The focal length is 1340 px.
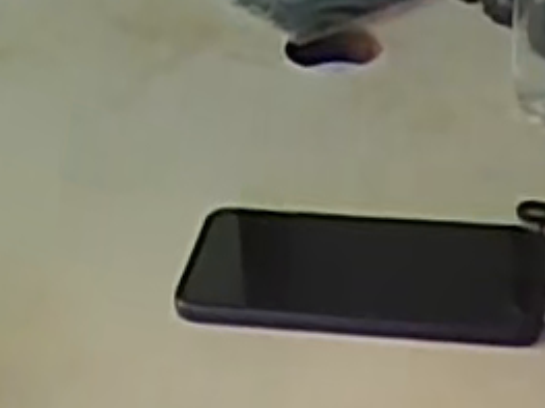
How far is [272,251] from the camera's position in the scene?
674 millimetres

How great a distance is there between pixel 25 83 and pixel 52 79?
1.9cm

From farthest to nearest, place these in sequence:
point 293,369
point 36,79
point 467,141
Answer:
point 36,79 > point 467,141 > point 293,369

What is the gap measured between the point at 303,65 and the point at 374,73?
0.194 ft

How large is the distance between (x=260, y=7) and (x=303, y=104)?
0.374 feet

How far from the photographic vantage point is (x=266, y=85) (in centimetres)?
79.7

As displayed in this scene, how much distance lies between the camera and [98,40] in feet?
2.942

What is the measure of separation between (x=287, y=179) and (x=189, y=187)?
6.4cm

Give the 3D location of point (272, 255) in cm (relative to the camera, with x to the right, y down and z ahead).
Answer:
(0.0, 2.6, 67.5)

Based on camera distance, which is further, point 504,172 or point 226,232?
point 504,172

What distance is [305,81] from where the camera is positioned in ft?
2.640

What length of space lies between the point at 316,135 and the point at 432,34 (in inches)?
4.71

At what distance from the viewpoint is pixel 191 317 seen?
61.8cm

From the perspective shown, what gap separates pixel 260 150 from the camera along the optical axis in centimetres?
79.0

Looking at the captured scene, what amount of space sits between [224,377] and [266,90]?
251mm

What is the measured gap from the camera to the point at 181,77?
2.670 feet

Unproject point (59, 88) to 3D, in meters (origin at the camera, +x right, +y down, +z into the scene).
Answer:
(-0.129, -0.070, 0.821)

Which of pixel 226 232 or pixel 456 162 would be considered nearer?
pixel 226 232

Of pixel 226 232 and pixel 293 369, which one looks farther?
pixel 226 232

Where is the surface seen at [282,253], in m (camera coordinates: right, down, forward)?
(0.005, 0.025, 0.674)

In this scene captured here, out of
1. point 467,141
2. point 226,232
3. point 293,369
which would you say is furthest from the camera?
point 467,141

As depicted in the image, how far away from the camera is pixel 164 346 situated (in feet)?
2.104

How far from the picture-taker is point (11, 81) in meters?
0.830
